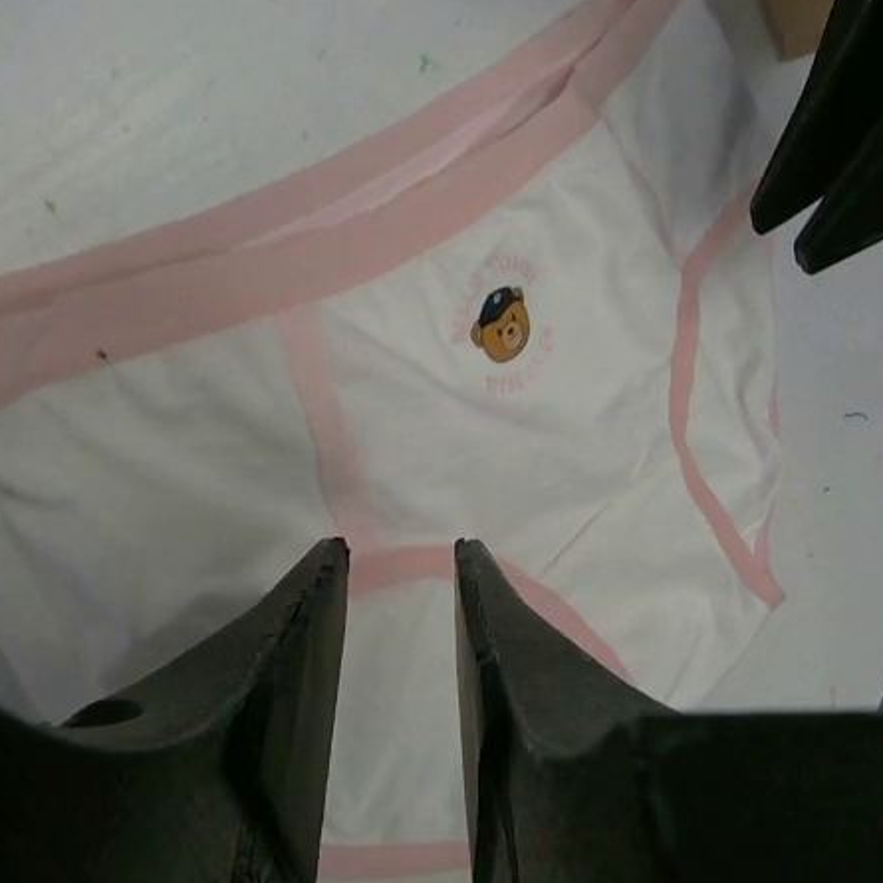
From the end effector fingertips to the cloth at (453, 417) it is 3 in.
